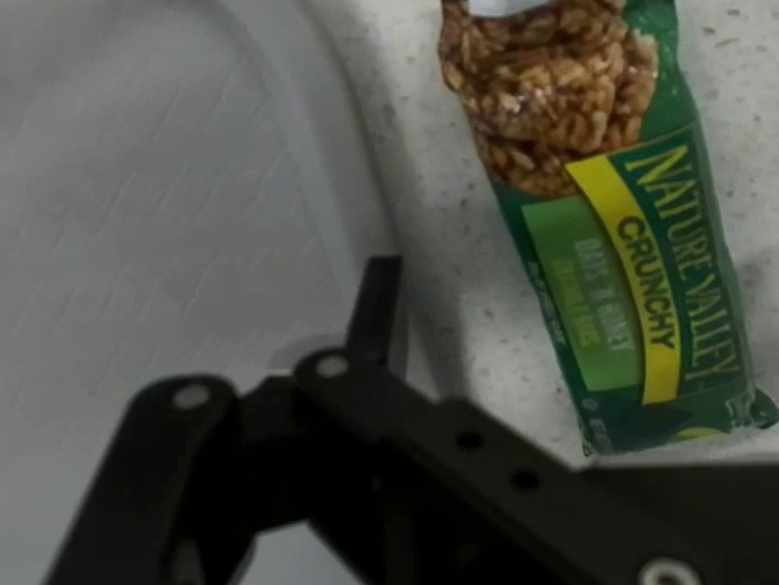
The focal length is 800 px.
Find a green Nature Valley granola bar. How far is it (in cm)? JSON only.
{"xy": [558, 57], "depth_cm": 14.4}
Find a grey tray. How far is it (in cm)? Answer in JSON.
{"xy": [78, 221], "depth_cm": 18.4}
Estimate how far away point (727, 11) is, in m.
0.157
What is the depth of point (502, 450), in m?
0.088
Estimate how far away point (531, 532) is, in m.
0.075
